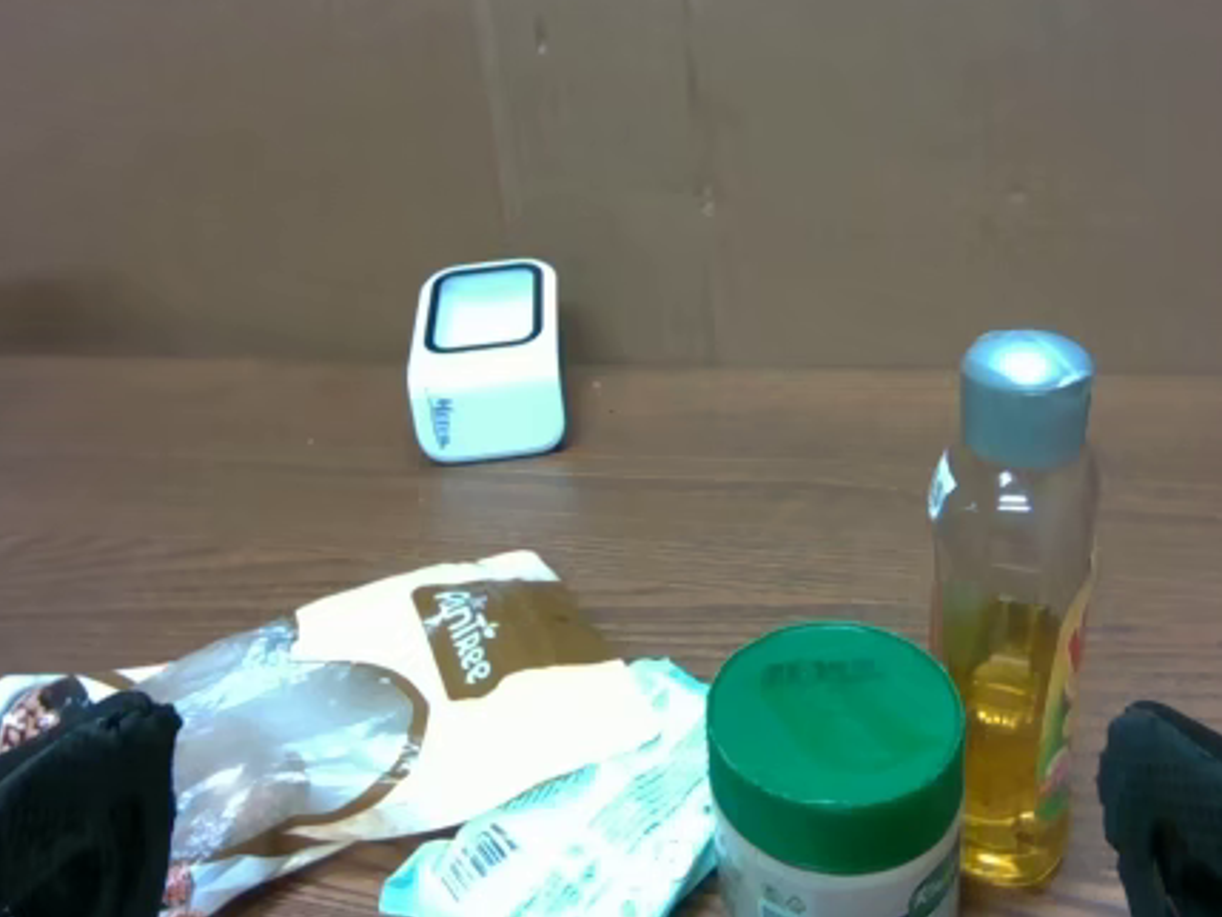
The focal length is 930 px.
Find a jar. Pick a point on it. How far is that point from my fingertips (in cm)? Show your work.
Where the fingertips would meet: at (659, 745), depth ≈ 9.5 cm
Jar: at (836, 724), depth ≈ 22.6 cm
Forward = object depth - fingertip depth = 22.6 - 9.5 = 13.1 cm
Right of the fingertips ≈ 4.3 cm
Down from the fingertips ≈ 4.3 cm
Straight-line distance = sqrt(forward^2 + right^2 + down^2) = sqrt(13.1^2 + 4.3^2 + 4.3^2) = 14.4 cm
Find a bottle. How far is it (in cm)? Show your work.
Position in the image: (1015, 494)
Opposite edges: (935, 608), (1083, 608)
Apparent size = 1083 - 935 = 148 px
Physical size ≈ 3.7 cm
Depth = focal length * physical size / apparent size = 930 * 3.7 / 148 = 23.2 cm
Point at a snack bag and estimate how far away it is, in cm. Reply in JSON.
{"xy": [388, 710], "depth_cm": 32.2}
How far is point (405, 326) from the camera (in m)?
0.722
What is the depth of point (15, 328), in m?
0.858
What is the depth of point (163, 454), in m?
0.616
